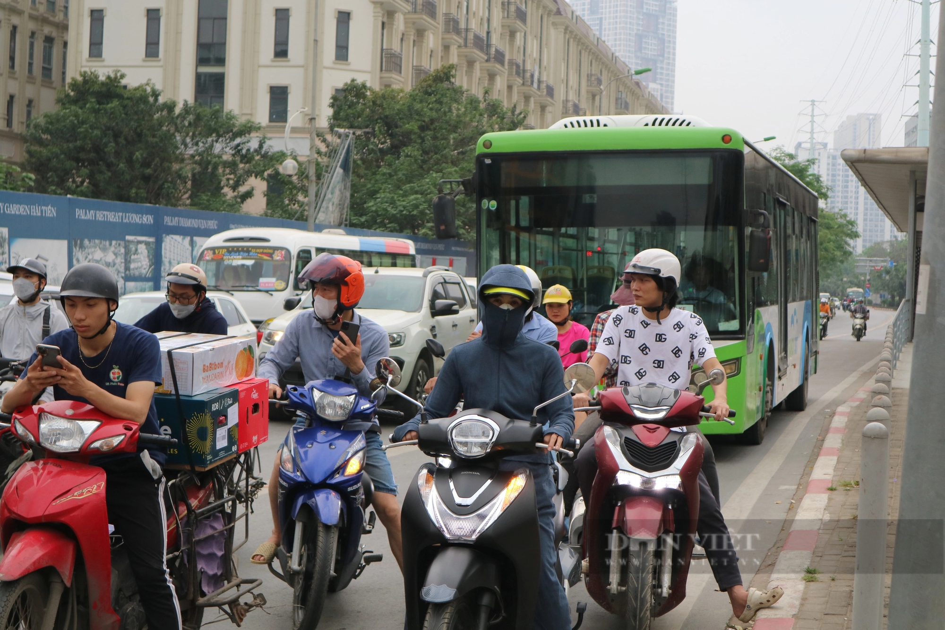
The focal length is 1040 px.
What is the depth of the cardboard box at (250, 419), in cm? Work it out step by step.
Opposite edges: (246, 380), (257, 445)
True size ≈ 32.6 cm
Size in the image = √((257 − 246)² + (445 − 380)²) = 66 px
Depth = focal length × true size ÷ size in the image = 1040 × 32.6 ÷ 66 = 513.7 cm
